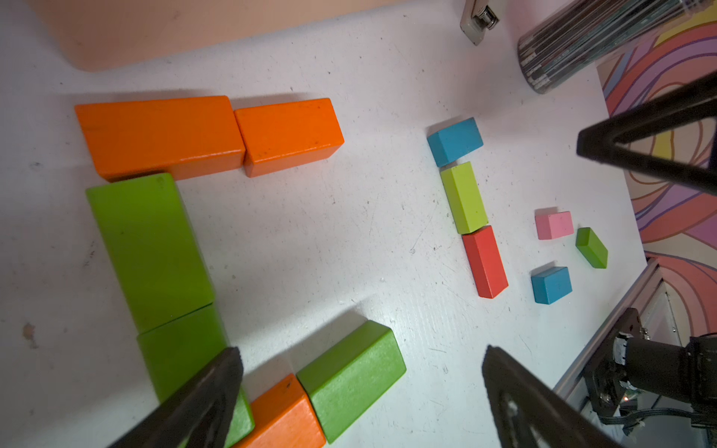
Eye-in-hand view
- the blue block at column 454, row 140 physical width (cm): 2.8
